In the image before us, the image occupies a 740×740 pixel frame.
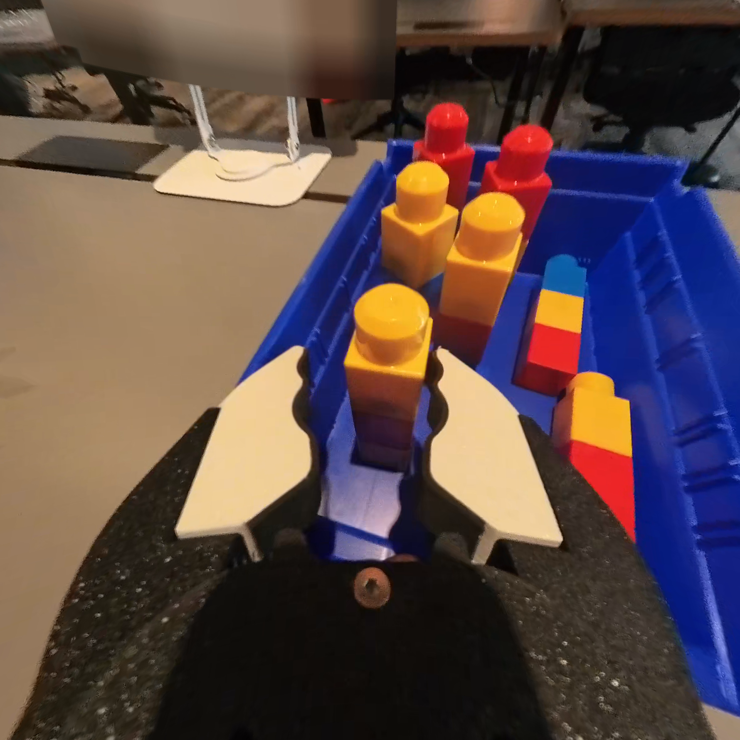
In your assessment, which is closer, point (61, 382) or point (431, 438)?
point (431, 438)

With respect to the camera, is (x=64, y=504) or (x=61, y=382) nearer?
(x=64, y=504)

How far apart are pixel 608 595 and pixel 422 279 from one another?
0.169 m

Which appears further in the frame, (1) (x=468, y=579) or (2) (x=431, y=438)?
(2) (x=431, y=438)

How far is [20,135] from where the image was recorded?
1.908ft

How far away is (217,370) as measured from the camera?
0.265 m

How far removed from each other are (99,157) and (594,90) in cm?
200.5

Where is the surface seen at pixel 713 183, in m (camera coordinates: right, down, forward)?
(1.895, -1.030, 1.713)

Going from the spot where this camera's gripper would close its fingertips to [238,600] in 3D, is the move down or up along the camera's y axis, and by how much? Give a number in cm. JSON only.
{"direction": "down", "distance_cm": 4.5}

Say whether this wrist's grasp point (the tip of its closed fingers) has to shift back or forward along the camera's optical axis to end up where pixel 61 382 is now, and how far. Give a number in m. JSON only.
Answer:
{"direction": "forward", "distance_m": 0.123}

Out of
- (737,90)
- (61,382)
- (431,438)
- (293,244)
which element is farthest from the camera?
(737,90)

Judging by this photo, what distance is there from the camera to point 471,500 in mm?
65

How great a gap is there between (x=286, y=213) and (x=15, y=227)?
359 mm

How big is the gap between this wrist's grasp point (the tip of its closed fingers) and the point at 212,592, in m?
0.108

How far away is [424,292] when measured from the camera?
0.642 ft

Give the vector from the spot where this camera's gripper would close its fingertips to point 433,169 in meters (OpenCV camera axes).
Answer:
(0.032, -0.091, 0.014)

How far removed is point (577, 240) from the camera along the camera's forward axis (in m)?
0.269

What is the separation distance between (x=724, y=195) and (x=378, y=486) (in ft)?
1.909

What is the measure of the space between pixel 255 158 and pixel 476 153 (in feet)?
1.180

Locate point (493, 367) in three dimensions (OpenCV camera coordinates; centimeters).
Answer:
(10.0, -0.2, 25.1)

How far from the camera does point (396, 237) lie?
0.178 meters

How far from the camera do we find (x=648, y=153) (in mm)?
1903

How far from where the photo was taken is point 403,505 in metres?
0.199

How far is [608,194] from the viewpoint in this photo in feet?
0.785

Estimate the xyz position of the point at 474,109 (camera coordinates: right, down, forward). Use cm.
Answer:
(84.0, -209.9, 250.3)

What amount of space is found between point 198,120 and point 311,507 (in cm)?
58.9

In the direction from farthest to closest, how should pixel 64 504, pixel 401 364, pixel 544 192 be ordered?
pixel 64 504 > pixel 544 192 > pixel 401 364
